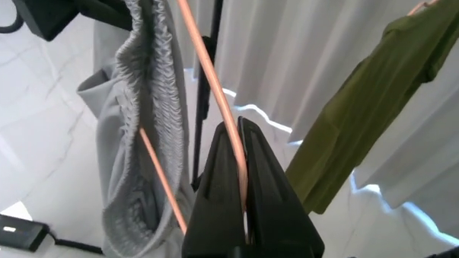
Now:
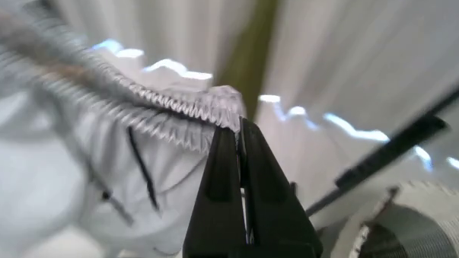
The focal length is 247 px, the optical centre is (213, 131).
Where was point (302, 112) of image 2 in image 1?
[377, 190]
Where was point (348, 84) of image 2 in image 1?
[440, 176]
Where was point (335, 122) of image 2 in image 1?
[417, 214]
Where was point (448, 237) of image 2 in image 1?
out of view
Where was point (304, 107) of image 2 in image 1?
[381, 186]
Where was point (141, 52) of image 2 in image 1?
[236, 94]
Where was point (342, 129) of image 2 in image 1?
[423, 224]
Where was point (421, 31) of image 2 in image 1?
out of view
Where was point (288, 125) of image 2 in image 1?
[360, 200]
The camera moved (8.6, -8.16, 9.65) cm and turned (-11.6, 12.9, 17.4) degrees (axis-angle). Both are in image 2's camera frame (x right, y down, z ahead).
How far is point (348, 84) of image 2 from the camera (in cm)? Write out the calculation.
Same point in image 1: (440, 176)
Lens distortion: too large to triangulate
Estimated depth ~ 108.1 cm
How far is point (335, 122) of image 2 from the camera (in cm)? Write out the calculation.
Same point in image 1: (417, 214)
Lens distortion: too large to triangulate
Estimated depth ~ 130.6 cm
